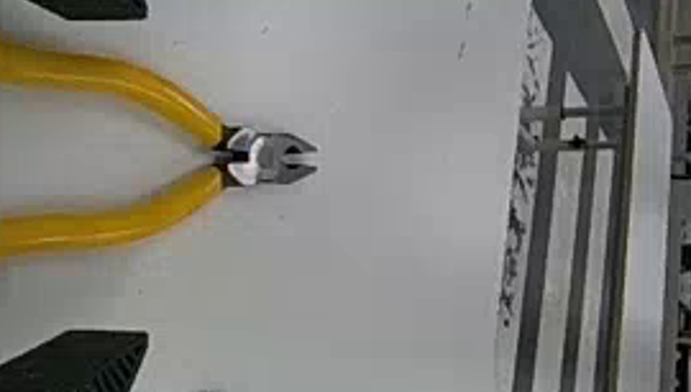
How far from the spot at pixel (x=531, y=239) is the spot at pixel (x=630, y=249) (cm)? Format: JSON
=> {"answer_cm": 186.4}
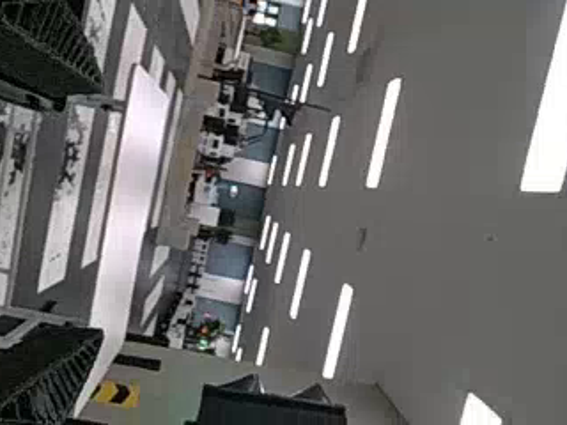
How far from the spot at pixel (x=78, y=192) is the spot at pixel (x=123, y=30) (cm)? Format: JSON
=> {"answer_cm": 133.2}
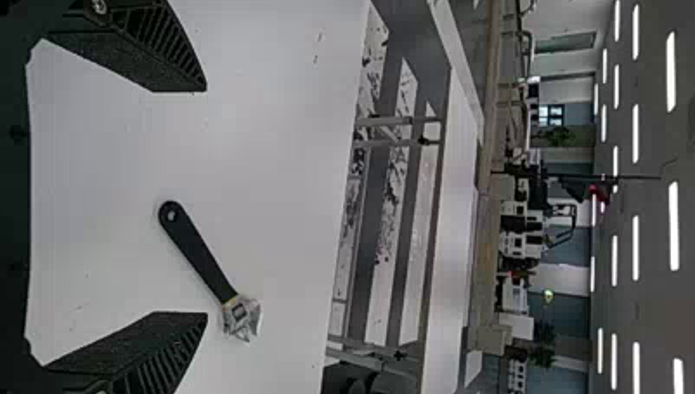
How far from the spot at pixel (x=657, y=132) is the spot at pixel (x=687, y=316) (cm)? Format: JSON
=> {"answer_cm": 306.4}
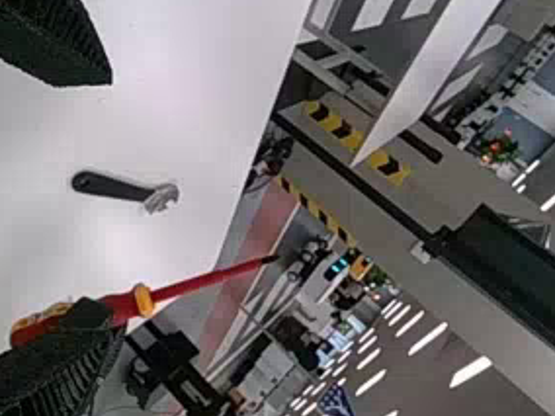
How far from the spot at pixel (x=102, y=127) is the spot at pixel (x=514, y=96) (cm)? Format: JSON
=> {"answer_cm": 1344.9}
